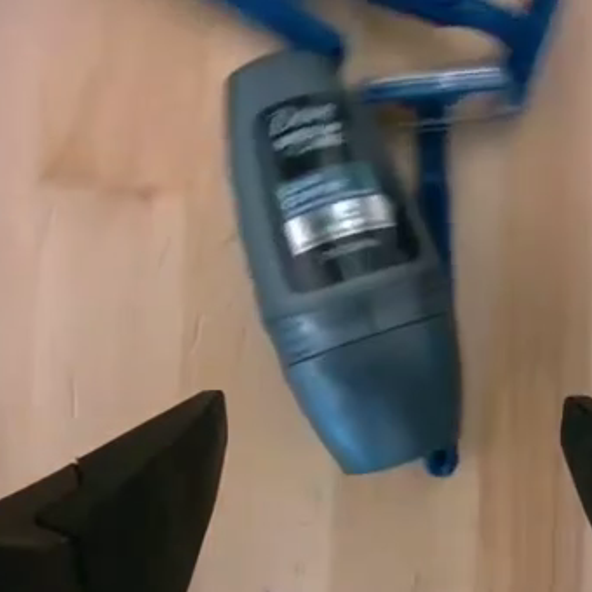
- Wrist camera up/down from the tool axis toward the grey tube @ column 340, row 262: up
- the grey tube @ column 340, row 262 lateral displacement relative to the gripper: left by 0.011 m
